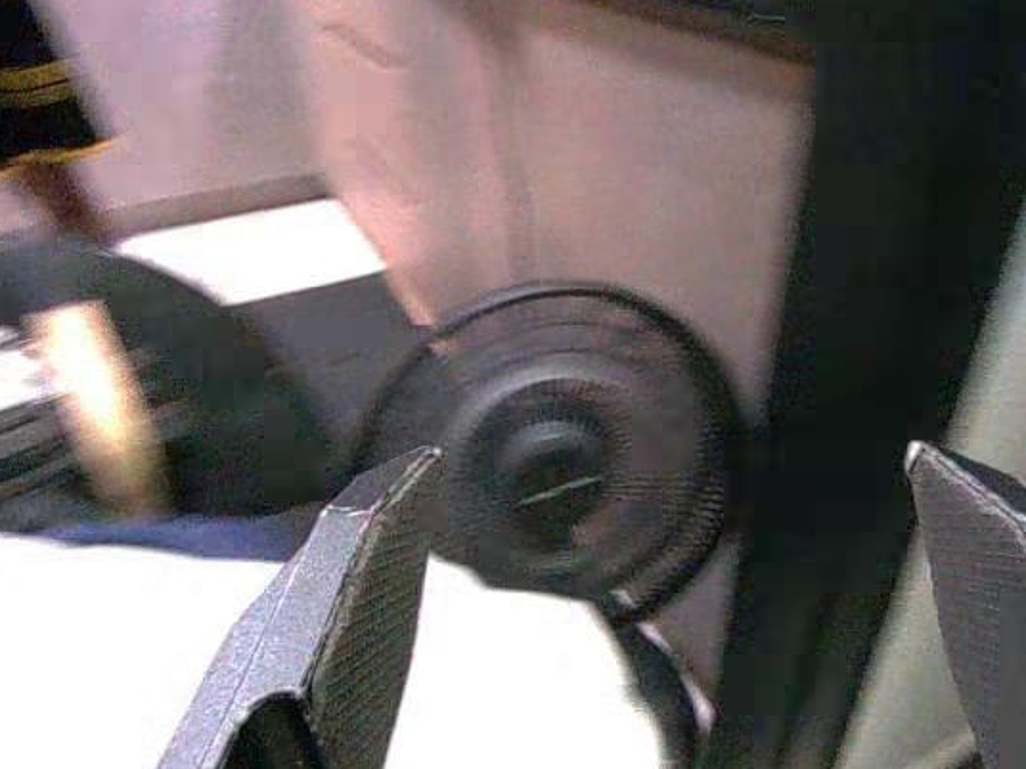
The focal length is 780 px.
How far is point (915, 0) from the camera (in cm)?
34.0
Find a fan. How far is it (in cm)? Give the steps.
Pixel: (580, 416)
Edges: (422, 346), (717, 542)
Span in pixels = √((717 - 422)² + (542 - 346)²) = 354 px
True span ≈ 29.0 cm
Distance from the camera = focal length × true span / span in pixels = 780 × 29.0 / 354 = 63.9 cm
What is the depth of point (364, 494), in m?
0.092
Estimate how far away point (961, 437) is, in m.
0.427
